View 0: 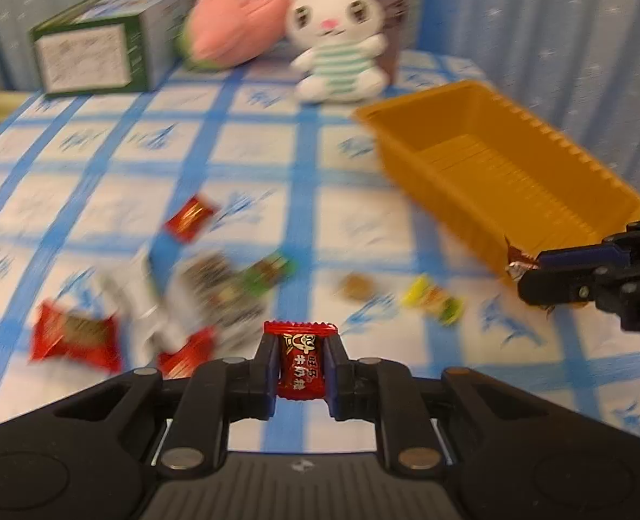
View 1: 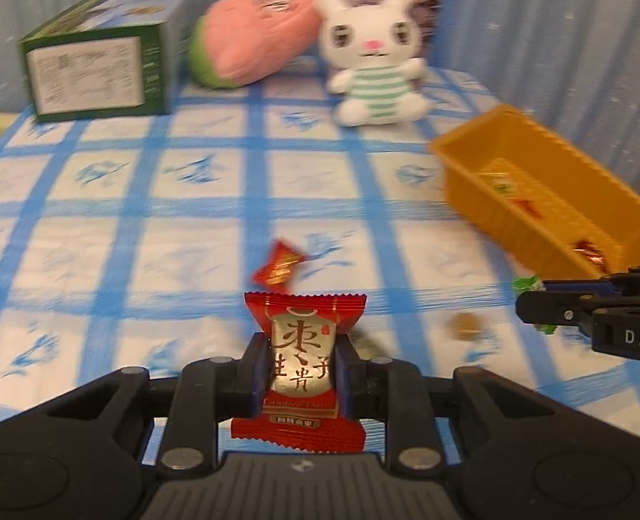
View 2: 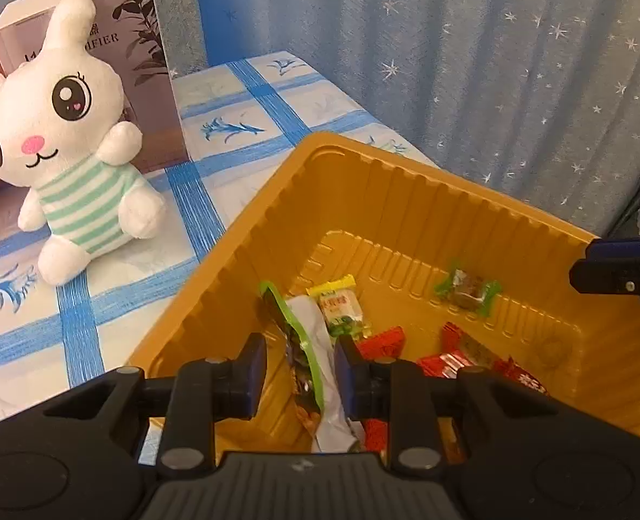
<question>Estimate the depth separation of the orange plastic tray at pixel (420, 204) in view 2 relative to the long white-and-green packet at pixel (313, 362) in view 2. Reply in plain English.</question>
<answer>Along the optical axis, the orange plastic tray at pixel (420, 204) in view 2 is offset behind the long white-and-green packet at pixel (313, 362) in view 2 by 5.2 centimetres.</answer>
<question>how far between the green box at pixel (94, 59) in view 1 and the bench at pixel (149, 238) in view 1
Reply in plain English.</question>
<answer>The green box at pixel (94, 59) in view 1 and the bench at pixel (149, 238) in view 1 are 26.3 centimetres apart.</answer>
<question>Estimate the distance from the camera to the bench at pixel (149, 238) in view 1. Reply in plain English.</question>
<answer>The camera sees the bench at pixel (149, 238) in view 1 at a depth of 34.0 centimetres.</answer>
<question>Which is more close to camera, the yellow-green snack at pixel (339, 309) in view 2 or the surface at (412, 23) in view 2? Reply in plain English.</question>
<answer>Between the yellow-green snack at pixel (339, 309) in view 2 and the surface at (412, 23) in view 2, the one more in the foreground is the yellow-green snack at pixel (339, 309) in view 2.</answer>
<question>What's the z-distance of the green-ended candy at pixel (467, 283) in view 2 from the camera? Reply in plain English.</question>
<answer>The estimated depth of the green-ended candy at pixel (467, 283) in view 2 from the camera is 26.4 centimetres.</answer>
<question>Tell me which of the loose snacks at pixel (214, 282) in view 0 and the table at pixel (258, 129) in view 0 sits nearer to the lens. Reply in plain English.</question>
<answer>Comparing the loose snacks at pixel (214, 282) in view 0 with the table at pixel (258, 129) in view 0, the nearer to the camera is the loose snacks.</answer>
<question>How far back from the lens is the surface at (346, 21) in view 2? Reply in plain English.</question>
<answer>The camera sees the surface at (346, 21) in view 2 at a depth of 48.5 centimetres.</answer>
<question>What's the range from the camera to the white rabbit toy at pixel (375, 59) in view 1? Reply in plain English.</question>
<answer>The depth of the white rabbit toy at pixel (375, 59) in view 1 is 44.6 centimetres.</answer>
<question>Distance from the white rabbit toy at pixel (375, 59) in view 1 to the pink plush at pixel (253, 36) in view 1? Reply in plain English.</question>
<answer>The pink plush at pixel (253, 36) in view 1 and the white rabbit toy at pixel (375, 59) in view 1 sit about 16.6 centimetres from each other.</answer>
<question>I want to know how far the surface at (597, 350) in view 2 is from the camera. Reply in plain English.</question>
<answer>The surface at (597, 350) in view 2 appears at a camera distance of 23.3 centimetres.</answer>
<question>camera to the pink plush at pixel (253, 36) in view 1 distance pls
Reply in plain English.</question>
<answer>The pink plush at pixel (253, 36) in view 1 has a depth from the camera of 47.3 centimetres.</answer>
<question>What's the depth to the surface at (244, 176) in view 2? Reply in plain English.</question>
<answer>The image puts the surface at (244, 176) in view 2 at a depth of 35.0 centimetres.</answer>
